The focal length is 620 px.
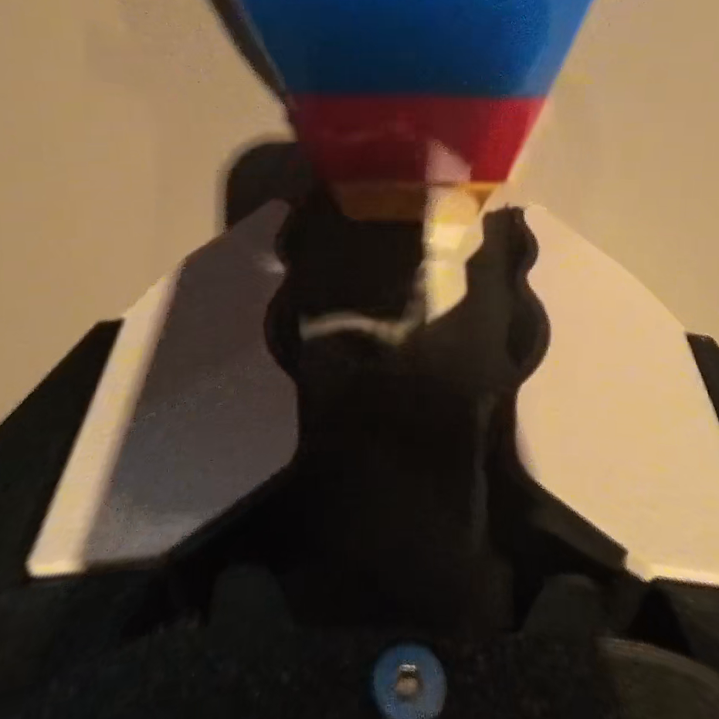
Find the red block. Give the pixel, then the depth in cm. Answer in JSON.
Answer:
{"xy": [371, 136], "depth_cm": 8.4}

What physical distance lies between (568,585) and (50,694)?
44 mm

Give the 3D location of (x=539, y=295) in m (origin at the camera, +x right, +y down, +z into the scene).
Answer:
(0.028, -0.011, 0.094)

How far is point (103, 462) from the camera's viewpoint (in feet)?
0.247

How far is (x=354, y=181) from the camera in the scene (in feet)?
0.350

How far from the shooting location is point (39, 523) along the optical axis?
0.070 m

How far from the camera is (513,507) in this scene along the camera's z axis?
0.078m

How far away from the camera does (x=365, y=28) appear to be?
5.5 cm

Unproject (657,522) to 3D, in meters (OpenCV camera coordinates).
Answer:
(0.031, 0.016, 0.066)

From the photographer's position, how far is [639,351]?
8.4 cm

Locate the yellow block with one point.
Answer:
[380,199]

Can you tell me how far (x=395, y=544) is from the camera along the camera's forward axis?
0.149 metres

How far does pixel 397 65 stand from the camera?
62 mm
